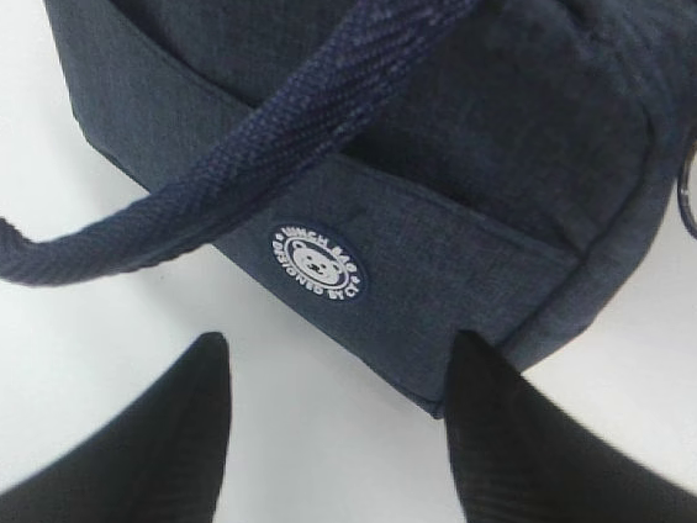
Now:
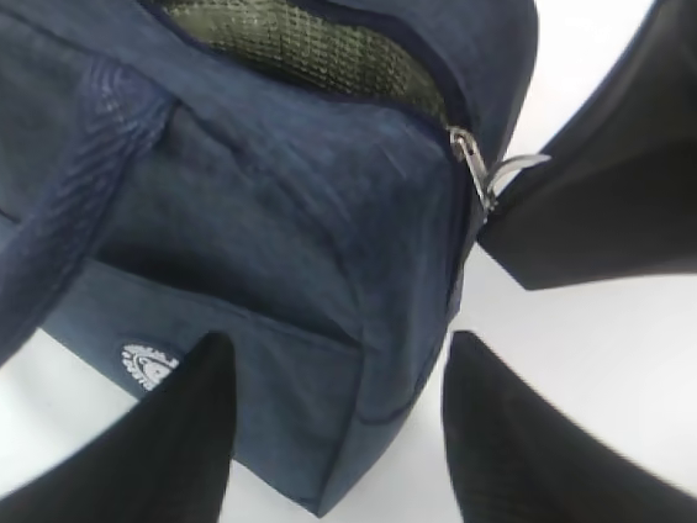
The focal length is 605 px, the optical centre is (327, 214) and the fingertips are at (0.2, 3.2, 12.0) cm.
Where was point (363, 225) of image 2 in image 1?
[679, 119]
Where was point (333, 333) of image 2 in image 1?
[551, 239]
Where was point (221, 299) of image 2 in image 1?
[427, 188]
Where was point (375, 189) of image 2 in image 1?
[691, 82]
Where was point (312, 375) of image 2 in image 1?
[506, 280]
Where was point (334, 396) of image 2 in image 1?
[518, 304]
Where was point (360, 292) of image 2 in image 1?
[640, 196]
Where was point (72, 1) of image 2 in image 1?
out of view
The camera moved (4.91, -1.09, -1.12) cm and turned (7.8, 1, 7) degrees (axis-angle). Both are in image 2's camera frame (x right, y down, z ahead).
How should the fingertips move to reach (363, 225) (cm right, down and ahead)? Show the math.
In image 1: (679, 119)
Lens distortion: small
Without the rotation = (679, 119) rotated by (-7.8, -1, -7) degrees = (651, 162)
Parallax in x = 651 − 363 = 288 px
Pixels from centre = 651 − 327 = 324 px
Depth = (focal length × move right − pixels from centre × move ahead) ÷ parallax = (605 × 4.91 − 324 × (-1.12)) ÷ 288 = (2970.55 − (-362.88)) ÷ 288 = 3333.43 ÷ 288 = 11.6 cm
Right of the camera = (x − centre x) × depth ÷ focal length = (363 − 327) × 11.6 ÷ 605 = 0.7 cm
Down from the camera = (y − centre y) × depth ÷ focal length = (225 − 214) × 11.6 ÷ 605 = 0.2 cm
From the fingertips = (right, down, depth) − fingertips = (0.7, 0.2, 11.6) − (0.2, 3.2, 12.0) = (0.5, -3.0, -0.4) cm
Would the fingertips close on that exact spot? no
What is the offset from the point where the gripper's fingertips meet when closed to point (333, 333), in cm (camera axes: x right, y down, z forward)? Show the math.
In image 1: (551, 239)
Lens distortion: small
Without the rotation = (551, 239) rotated by (-7.8, -1, -7) degrees = (548, 295)
Parallax in x = 548 − 333 = 215 px
Pixels from centre = 548 − 327 = 221 px
Depth = (focal length × move right − pixels from centre × move ahead) ÷ parallax = (605 × 4.91 − 221 × (-1.12)) ÷ 215 = (2970.55 − (-247.52)) ÷ 215 = 3218.07 ÷ 215 = 15.0 cm
Right of the camera = (x − centre x) × depth ÷ focal length = (333 − 327) × 15.0 ÷ 605 = 0.1 cm
Down from the camera = (y − centre y) × depth ÷ focal length = (333 − 214) × 15.0 ÷ 605 = 3.0 cm
From the fingertips = (right, down, depth) − fingertips = (0.1, 3.0, 15.0) − (0.2, 3.2, 12.0) = (-0.1, -0.2, 3.0) cm
Would the fingertips close on that exact spot? no
